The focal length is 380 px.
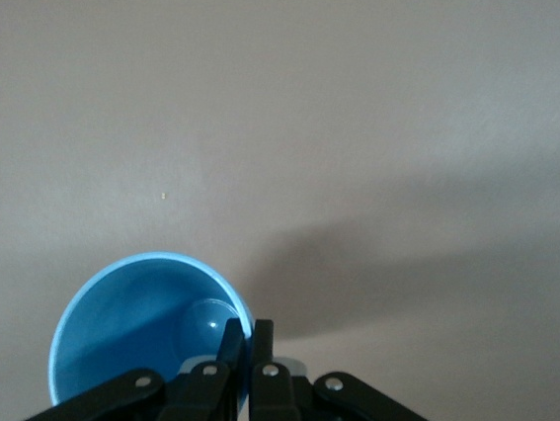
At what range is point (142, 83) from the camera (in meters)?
0.307

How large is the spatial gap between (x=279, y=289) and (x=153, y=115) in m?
0.172

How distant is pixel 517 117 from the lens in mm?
286

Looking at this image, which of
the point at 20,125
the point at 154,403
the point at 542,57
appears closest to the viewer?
the point at 154,403

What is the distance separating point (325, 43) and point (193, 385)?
0.263 metres

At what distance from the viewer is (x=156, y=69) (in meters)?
0.306

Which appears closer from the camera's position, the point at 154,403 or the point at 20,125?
the point at 154,403

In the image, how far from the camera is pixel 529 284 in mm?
289

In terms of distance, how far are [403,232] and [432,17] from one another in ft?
0.536

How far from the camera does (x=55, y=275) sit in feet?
1.046

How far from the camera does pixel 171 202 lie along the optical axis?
12.14 inches

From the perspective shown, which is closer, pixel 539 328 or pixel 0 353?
pixel 539 328

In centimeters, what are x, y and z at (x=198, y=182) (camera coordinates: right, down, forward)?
(-6.6, -2.2, 30.6)

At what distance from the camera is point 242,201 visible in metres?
0.304

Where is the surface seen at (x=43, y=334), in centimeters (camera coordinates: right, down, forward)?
(-20.3, 10.6, 32.2)

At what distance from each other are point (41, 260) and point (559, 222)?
0.413 meters

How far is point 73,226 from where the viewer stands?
31.6 centimetres

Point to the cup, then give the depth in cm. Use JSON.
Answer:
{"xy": [132, 323], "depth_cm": 17.5}
